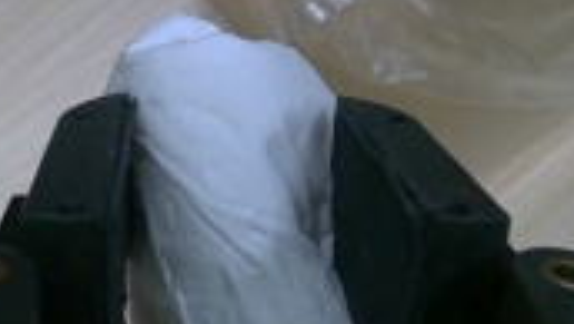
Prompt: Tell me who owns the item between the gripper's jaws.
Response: I can't tell from the photo who owns it.

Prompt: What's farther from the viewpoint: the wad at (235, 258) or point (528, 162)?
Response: point (528, 162)

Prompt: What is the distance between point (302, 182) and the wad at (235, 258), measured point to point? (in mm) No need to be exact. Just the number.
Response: 19

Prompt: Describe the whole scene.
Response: Two black gripper jaws sit on either side of a crumpled, whitish wad that looks like tissue or cloth. Behind it is a pale, wood-like surface, with some clear, shiny plastic at the upper right.

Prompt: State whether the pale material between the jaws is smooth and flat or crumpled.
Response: It is crumpled, with visible folds and creases.

